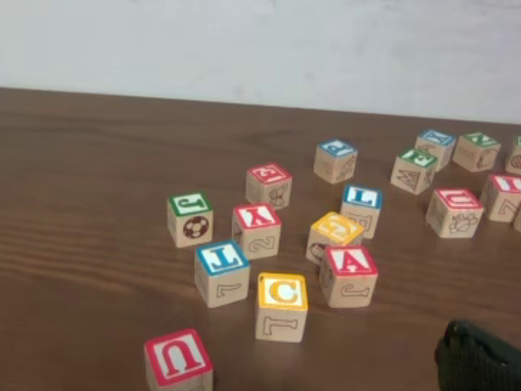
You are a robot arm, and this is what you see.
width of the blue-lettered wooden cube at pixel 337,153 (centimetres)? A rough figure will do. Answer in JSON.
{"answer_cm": 4}
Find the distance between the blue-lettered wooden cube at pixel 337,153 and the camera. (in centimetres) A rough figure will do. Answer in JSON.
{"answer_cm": 44}
